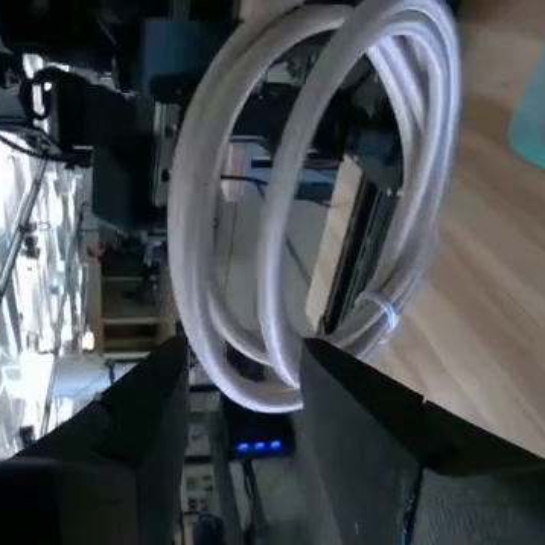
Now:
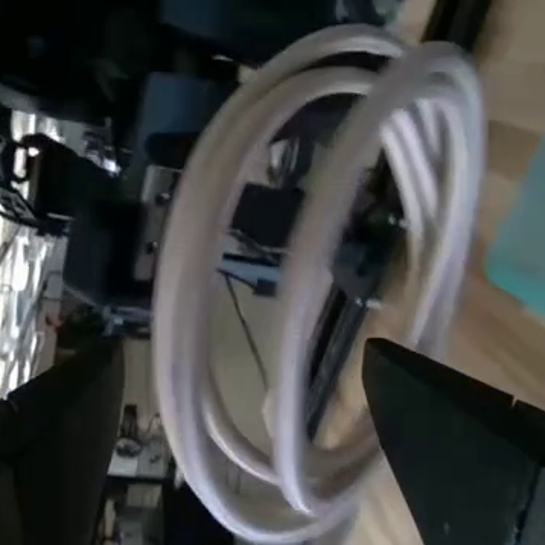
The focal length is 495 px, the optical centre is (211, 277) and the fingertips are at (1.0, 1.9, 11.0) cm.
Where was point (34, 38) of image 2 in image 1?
[38, 1]
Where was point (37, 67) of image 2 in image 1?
[43, 27]
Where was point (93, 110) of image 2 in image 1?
[98, 54]
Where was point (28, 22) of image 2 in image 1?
out of view
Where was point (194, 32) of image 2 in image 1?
out of view
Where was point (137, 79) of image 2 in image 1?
[136, 24]
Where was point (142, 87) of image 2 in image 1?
[141, 32]
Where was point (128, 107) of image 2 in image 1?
[130, 49]
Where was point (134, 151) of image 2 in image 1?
[140, 91]
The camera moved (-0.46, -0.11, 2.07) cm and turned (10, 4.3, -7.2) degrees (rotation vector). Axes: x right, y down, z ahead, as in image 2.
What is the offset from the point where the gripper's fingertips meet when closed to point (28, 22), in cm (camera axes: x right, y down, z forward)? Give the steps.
Same point in image 1: out of view, so can't triangulate
Estimated depth ≈ 16.5 cm
Right of the camera = (x − centre x) × depth ÷ focal length = (28 − 211) × 16.5 ÷ 495 = -6.1 cm
Down from the camera = (y − centre y) × depth ÷ focal length = (22 − 277) × 16.5 ÷ 495 = -8.5 cm
From the fingertips = (right, down, depth) − fingertips = (-6.1, -8.5, 16.5) − (1.0, 1.9, 11.0) = (-7.1, -10.4, 5.5) cm
If I closed now, would that point be between the fingertips? no
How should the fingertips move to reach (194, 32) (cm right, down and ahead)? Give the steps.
Same point in image 1: out of view, so can't triangulate
Estimated depth ≈ 16.9 cm
Right of the camera = (x − centre x) × depth ÷ focal length = (194 − 211) × 16.9 ÷ 495 = -0.6 cm
Down from the camera = (y − centre y) × depth ÷ focal length = (32 − 277) × 16.9 ÷ 495 = -8.4 cm
From the fingertips = (right, down, depth) − fingertips = (-0.6, -8.4, 16.9) − (1.0, 1.9, 11.0) = (-1.6, -10.3, 5.9) cm
If I closed now, would that point be between the fingertips? no
